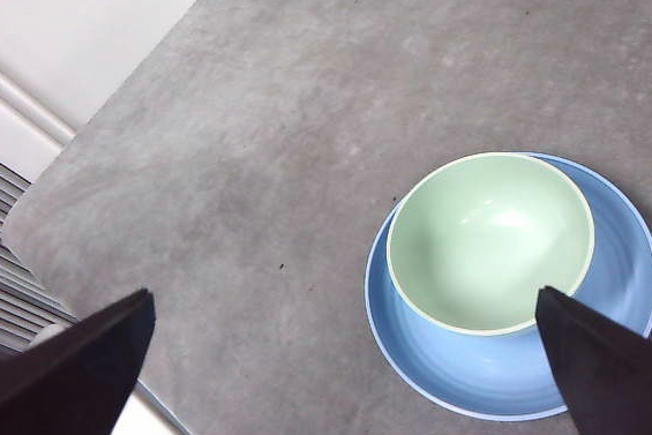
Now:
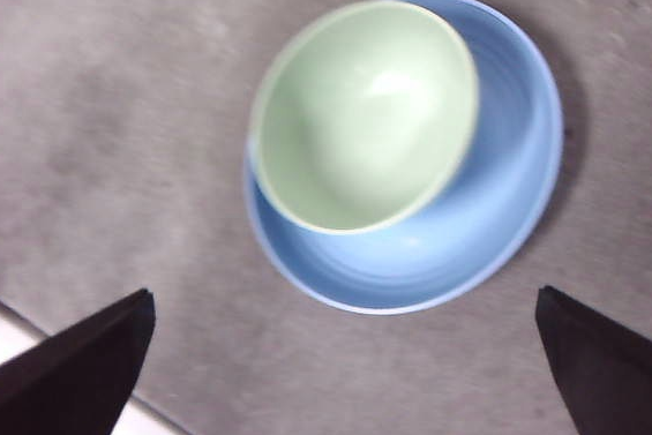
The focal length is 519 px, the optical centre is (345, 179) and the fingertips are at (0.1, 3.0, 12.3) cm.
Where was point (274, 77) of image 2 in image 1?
[410, 192]
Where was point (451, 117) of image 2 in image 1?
[559, 259]
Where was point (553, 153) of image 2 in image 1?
out of view
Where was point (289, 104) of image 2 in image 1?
[416, 216]
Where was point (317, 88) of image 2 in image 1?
[442, 209]
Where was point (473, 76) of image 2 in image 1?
[592, 226]
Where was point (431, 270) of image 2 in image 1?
[525, 391]
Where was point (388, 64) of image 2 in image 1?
[510, 204]
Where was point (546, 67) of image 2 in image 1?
[649, 235]
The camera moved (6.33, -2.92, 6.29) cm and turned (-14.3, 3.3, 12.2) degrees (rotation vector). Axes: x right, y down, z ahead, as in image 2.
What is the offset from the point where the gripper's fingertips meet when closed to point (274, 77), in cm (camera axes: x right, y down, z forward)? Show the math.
Match in image 1: (410, 192)
Lens distortion: small
Without the rotation = (410, 192) rotated by (14.3, -3.3, -12.2) degrees = (369, 50)
Parallax in x = 369 - 274 = 95 px
Pixels from centre = 369 - 345 = 24 px
Depth = (focal length × move right - pixels from centre × move ahead) / parallax = (519 × 6.33 - 24 × 6.29) / 95 = (3285.27 - 150.96) / 95 = 3134.31 / 95 = 33.0 cm
Right of the camera = (x - centre x) × depth / focal length = (274 - 345) × 33.0 / 519 = -4.5 cm
Down from the camera = (y - centre y) × depth / focal length = (77 - 179) × 33.0 / 519 = -6.5 cm
From the fingertips = (right, down, depth) - fingertips = (-4.5, -6.5, 33.0) - (0.1, 3.0, 12.3) = (-4.6, -9.5, 20.7) cm
Is that point where the fingertips would close? no
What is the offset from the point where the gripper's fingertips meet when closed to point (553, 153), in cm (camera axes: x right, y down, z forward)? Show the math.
Match in image 1: out of view, so can't triangulate
Estimated depth ≈ 26.7 cm
Right of the camera = (x - centre x) × depth / focal length = (553 - 345) × 26.7 / 519 = 10.7 cm
Down from the camera = (y - centre y) × depth / focal length = (153 - 179) × 26.7 / 519 = -1.3 cm
From the fingertips = (right, down, depth) - fingertips = (10.7, -1.3, 26.7) - (0.1, 3.0, 12.3) = (10.6, -4.3, 14.4) cm
Is that point where the fingertips would close? no
